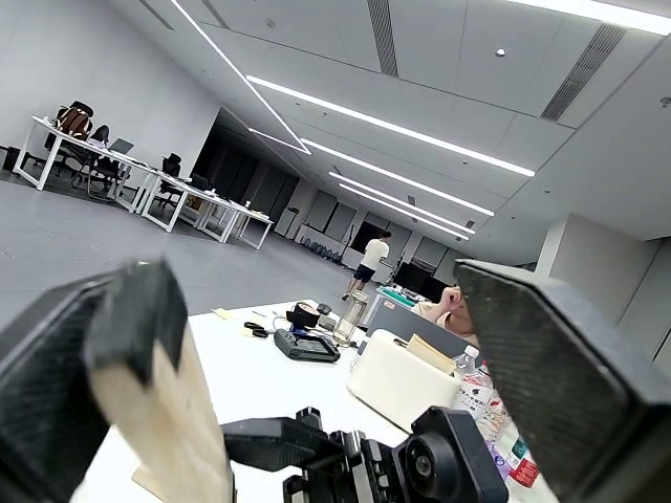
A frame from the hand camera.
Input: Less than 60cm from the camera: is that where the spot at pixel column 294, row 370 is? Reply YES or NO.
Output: NO
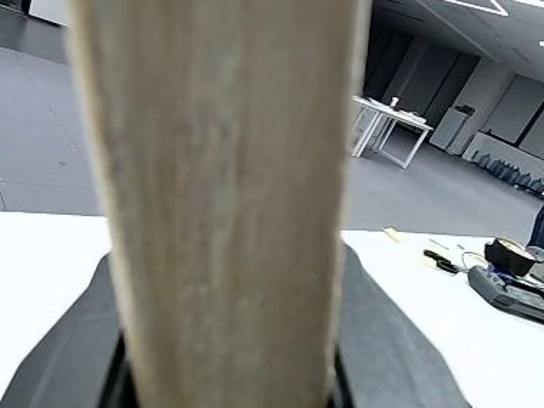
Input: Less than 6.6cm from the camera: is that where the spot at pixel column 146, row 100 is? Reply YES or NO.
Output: YES
